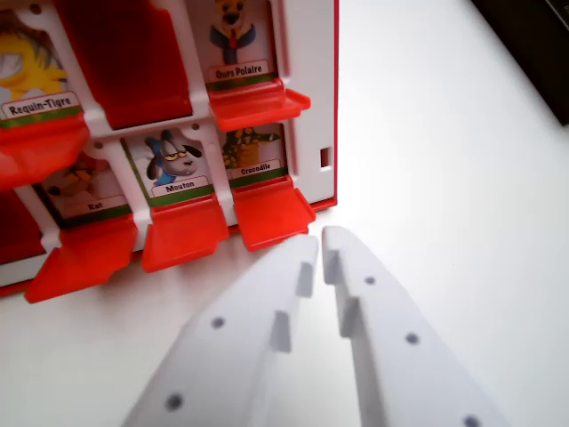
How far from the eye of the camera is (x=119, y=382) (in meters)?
0.121

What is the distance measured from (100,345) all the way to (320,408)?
9.4 centimetres

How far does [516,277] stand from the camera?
0.155 m

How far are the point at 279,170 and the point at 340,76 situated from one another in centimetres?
7.5

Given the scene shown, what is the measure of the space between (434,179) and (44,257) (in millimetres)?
177

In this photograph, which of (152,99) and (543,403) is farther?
(543,403)

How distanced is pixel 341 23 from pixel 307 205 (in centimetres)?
12.9

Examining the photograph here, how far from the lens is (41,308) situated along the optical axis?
12.4cm

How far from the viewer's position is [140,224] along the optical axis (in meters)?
0.117

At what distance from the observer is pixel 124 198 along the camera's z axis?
0.119m

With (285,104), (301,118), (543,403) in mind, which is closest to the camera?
(285,104)

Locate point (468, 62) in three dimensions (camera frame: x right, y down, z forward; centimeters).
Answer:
(10.9, -8.5, 18.5)

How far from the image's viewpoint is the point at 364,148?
0.532 ft

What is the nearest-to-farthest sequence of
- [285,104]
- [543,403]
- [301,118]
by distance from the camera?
[285,104]
[301,118]
[543,403]

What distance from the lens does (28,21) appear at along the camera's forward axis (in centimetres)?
7.9

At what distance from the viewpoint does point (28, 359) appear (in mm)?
119

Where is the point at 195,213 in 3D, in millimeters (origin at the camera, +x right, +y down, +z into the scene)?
(-36, 4, 119)

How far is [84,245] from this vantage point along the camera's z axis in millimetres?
109

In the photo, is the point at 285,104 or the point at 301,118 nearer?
the point at 285,104

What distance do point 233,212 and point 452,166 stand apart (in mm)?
120

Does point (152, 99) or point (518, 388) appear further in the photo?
point (518, 388)

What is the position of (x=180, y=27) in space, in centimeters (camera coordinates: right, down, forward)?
(-3.1, -5.1, 8.9)

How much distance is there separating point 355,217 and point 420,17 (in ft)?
0.442
